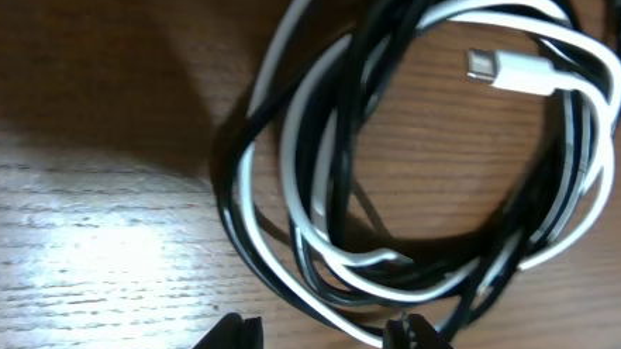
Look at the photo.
What distance is there between the surface at (348,118) and the surface at (31,89)?
6.6 centimetres.

In this picture, how far from the camera is the surface at (407,34)?
9.9 centimetres.

Give the depth of the surface at (152,151) relative to the camera.
10.9 centimetres.

what's the real distance the surface at (86,145) to the surface at (240,92)
3.6 centimetres.

The surface at (152,151) to the surface at (130,179), how far?
0.9 centimetres.

Tell me if the surface at (130,179) is nearer to the camera than 6 centimetres.
No.

